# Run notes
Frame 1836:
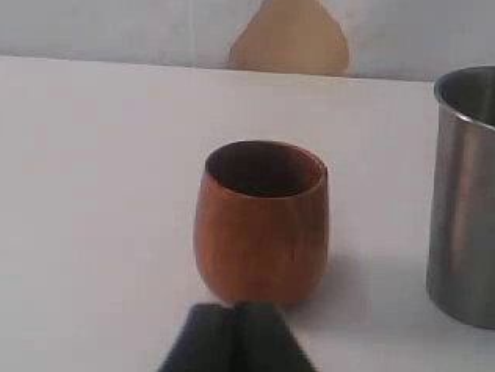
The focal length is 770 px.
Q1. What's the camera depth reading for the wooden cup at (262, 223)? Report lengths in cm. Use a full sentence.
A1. The wooden cup at (262, 223) has a depth from the camera of 37.7 centimeters.

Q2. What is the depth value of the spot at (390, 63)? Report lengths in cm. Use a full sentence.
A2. The camera is separated from the spot at (390, 63) by 71.0 centimeters.

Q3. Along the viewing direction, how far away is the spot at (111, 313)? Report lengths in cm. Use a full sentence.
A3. The photo places the spot at (111, 313) at a depth of 40.9 centimeters.

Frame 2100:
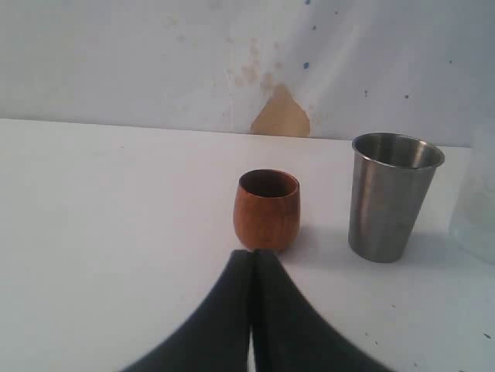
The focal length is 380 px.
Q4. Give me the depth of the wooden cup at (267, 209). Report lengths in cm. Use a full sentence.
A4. The wooden cup at (267, 209) sits 37.5 centimeters from the camera.

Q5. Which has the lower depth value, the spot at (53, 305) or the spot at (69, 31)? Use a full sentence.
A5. Checking the spot at (53, 305) against the spot at (69, 31), the one with less depth is the spot at (53, 305).

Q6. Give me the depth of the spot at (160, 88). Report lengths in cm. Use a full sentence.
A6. The spot at (160, 88) lies at roughly 69.1 centimeters from the camera.

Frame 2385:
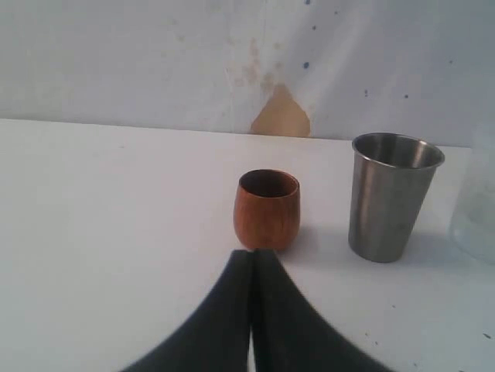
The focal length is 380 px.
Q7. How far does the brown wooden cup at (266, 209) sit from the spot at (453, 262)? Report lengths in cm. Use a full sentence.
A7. The segment joining the spot at (453, 262) and the brown wooden cup at (266, 209) has a length of 21.3 centimeters.

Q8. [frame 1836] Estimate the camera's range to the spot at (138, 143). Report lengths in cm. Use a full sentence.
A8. Seen from the camera, the spot at (138, 143) lies at a depth of 57.8 centimeters.

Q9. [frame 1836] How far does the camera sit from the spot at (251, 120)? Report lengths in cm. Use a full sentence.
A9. From the look of it, the spot at (251, 120) is 62.9 centimeters from the camera.

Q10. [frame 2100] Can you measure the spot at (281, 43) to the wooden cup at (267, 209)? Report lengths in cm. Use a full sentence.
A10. The distance of the spot at (281, 43) from the wooden cup at (267, 209) is about 36.5 centimeters.

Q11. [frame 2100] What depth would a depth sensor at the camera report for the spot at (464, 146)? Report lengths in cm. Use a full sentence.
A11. The spot at (464, 146) appears at a camera distance of 70.6 centimeters.

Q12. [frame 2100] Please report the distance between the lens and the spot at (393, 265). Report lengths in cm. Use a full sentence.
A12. The spot at (393, 265) lies at roughly 40.1 centimeters from the camera.

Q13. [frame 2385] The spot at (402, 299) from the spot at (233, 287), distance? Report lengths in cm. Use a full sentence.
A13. As the crow flies, the spot at (402, 299) to the spot at (233, 287) is 32.1 centimeters.

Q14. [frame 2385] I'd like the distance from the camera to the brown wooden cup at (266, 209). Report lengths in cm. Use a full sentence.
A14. The distance between the lens and the brown wooden cup at (266, 209) is 37.5 centimeters.

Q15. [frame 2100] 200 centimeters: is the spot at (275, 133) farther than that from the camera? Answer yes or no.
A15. No

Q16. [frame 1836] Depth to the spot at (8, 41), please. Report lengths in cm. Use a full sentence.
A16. The photo places the spot at (8, 41) at a depth of 71.0 centimeters.

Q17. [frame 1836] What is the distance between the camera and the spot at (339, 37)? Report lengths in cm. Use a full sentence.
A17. The distance from the camera to the spot at (339, 37) is 69.7 centimeters.

